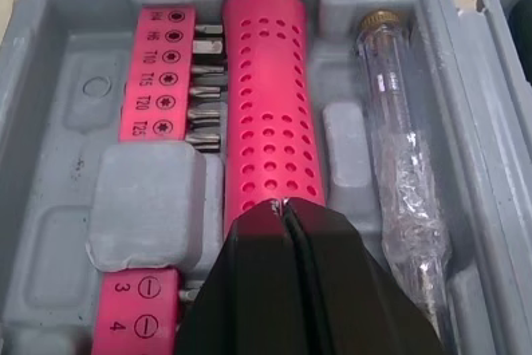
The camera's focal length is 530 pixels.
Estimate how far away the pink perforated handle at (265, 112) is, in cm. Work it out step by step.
Real span ≈ 2.0 cm
Edges: (227, 113), (312, 112)
Span in the image = √((312 − 227)² + (113 − 112)²) = 85 px
Depth = focal length × real span ÷ span in the image = 530 × 2.0 ÷ 85 = 12.5 cm
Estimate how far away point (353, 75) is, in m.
0.14
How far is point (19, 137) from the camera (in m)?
0.13
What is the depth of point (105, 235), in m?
0.11
